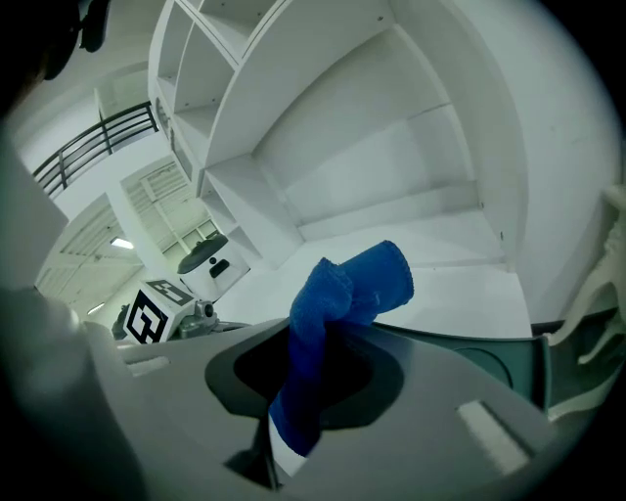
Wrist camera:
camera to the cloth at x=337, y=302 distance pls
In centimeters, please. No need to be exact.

8

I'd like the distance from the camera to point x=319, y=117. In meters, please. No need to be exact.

0.38

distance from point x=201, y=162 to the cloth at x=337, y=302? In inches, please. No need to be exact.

26

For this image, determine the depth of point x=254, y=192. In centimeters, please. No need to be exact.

59

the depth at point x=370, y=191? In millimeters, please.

437

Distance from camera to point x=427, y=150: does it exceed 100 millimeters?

yes

